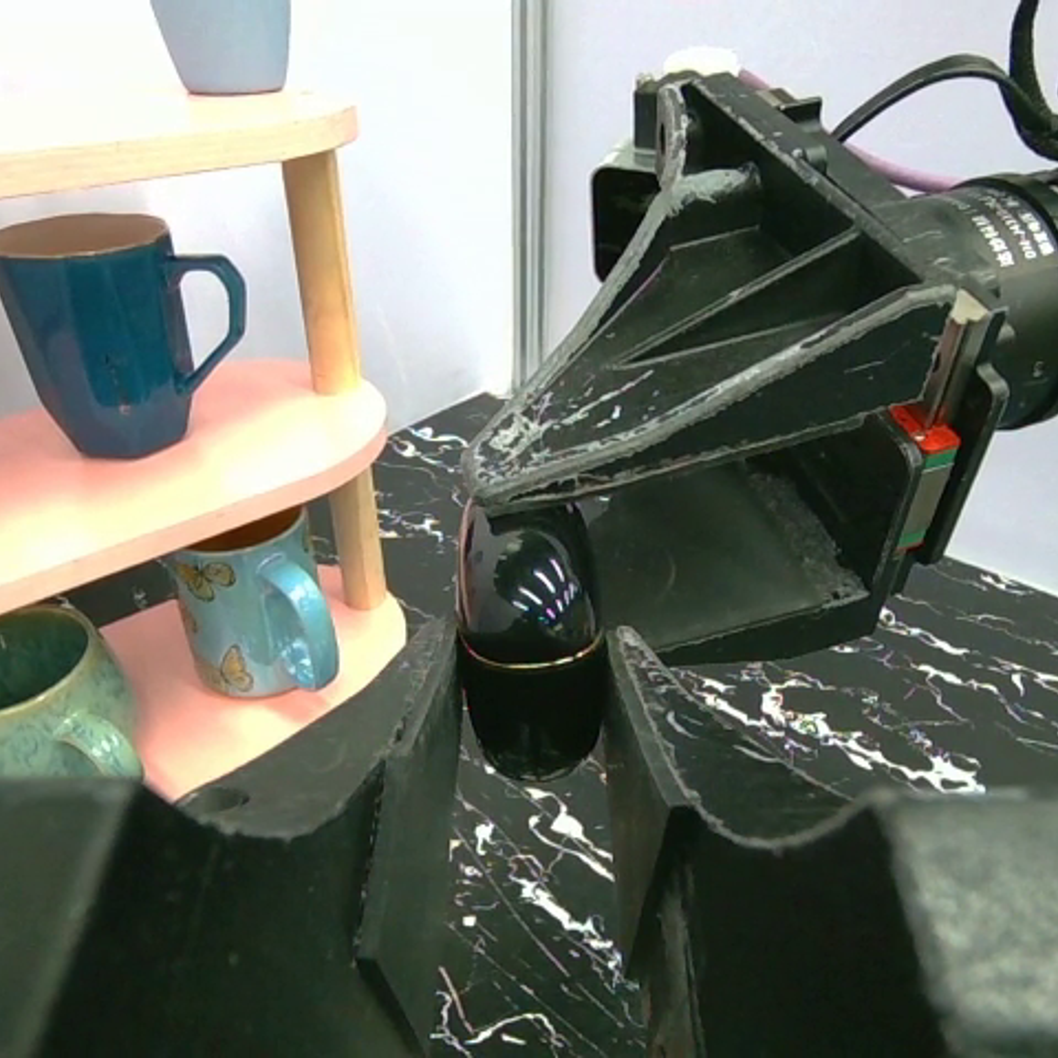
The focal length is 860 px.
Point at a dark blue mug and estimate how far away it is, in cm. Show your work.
Pixel: (89, 281)
Edge pixels: (92, 213), (180, 439)
Size in pixels = sqrt((180 - 92)^2 + (439 - 213)^2) = 243 px
Real size ≈ 12.1 cm
Distance from the camera = focal length * real size / size in pixels = 860 * 12.1 / 243 = 42.8 cm
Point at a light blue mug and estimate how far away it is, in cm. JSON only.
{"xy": [261, 629], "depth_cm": 50.5}
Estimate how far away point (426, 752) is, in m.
0.095
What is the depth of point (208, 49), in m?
0.426
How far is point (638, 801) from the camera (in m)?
0.084
